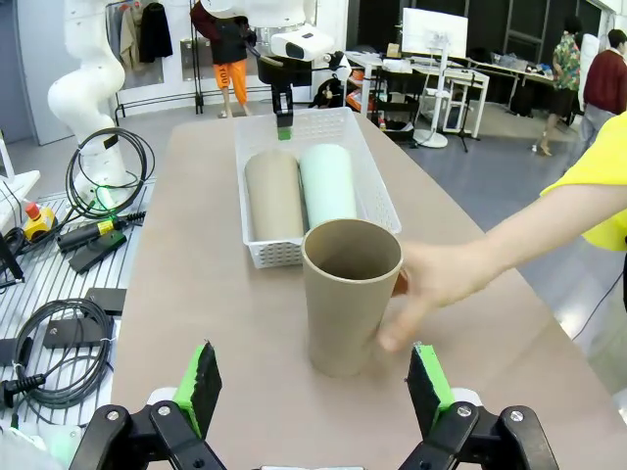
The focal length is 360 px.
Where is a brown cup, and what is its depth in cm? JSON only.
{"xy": [351, 257], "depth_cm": 35.4}
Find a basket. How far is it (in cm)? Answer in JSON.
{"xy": [316, 126], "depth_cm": 62.4}
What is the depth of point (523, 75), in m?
3.90
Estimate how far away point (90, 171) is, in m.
0.79
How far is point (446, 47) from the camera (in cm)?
260.6
